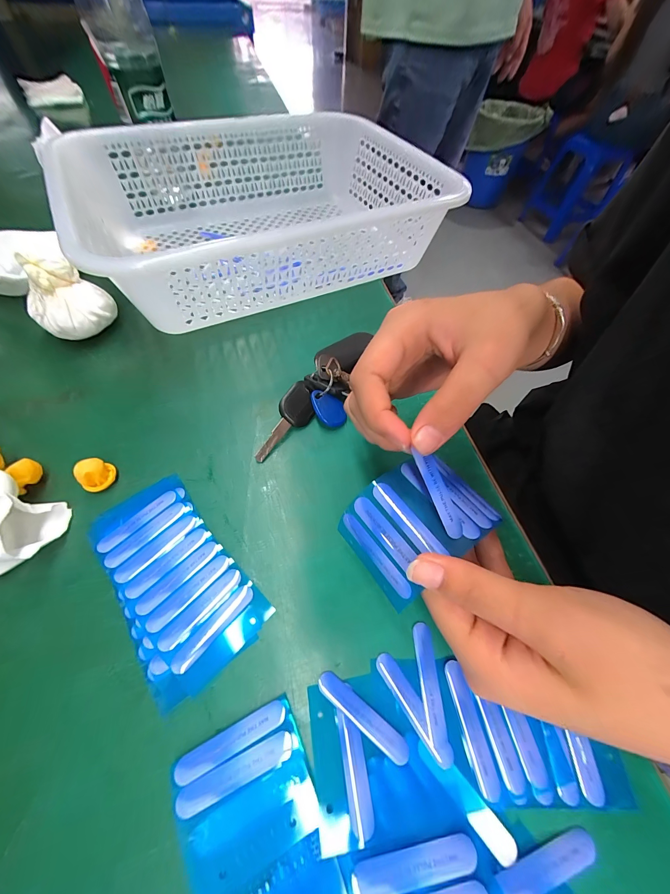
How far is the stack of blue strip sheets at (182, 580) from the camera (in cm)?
18.1
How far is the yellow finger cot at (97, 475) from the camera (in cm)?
20.2
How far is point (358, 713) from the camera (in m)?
0.15
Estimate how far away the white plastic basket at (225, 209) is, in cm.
32.6
